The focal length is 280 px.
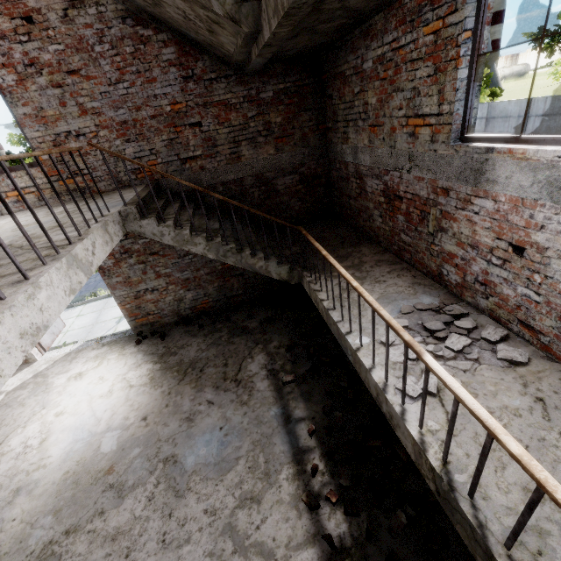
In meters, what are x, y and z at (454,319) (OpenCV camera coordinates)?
(2.01, 0.45, 3.25)

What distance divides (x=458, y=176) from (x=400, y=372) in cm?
224

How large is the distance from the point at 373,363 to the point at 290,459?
7.13 ft

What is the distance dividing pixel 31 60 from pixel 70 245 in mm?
4440

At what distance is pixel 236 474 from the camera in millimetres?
3975

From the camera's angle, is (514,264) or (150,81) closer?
(514,264)

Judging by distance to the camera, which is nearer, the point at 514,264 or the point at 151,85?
the point at 514,264

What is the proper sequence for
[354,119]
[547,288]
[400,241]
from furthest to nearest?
[354,119], [400,241], [547,288]

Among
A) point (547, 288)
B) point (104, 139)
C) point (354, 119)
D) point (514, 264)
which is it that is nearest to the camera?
point (547, 288)

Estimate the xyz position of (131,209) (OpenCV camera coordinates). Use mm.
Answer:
(-2063, -974, 3871)

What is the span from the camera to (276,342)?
6.16 m

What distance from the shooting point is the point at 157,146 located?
5.64 metres

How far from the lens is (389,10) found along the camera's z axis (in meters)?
3.45

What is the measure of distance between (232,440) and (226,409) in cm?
60

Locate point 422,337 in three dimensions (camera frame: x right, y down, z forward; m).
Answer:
(1.60, 0.64, 3.15)

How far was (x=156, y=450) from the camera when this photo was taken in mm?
4492

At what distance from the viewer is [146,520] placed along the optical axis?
12.1 feet

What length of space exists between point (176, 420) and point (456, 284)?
16.1ft

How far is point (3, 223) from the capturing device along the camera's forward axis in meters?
4.72

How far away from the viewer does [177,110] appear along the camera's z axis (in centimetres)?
545

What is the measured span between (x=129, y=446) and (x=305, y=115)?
7.11 metres

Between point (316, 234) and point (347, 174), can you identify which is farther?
point (316, 234)

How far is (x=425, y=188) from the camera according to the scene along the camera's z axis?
367 cm
